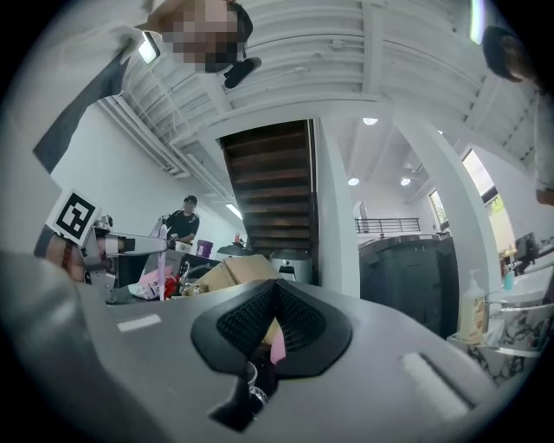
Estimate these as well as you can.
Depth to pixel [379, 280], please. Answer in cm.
61.0 cm

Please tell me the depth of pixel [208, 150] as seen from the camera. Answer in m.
1.644 m

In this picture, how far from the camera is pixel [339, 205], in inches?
28.7 in

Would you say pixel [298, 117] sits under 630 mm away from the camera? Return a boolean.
false

